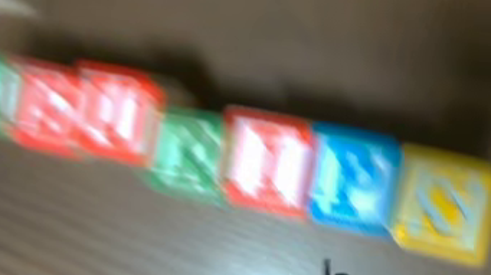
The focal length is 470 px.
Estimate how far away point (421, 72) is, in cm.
18.0
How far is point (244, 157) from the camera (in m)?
0.16
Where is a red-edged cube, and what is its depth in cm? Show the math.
Pixel: (272, 149)
Opposite edges: (257, 209), (273, 114)
Size in pixels = √((273 - 257)² + (209 - 114)²) = 96 px
Physical size ≈ 3.3 cm
Distance from the camera = focal length · physical size / size in pixels = 470 · 3.3 / 96 = 16.2 cm
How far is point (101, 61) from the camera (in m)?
0.20
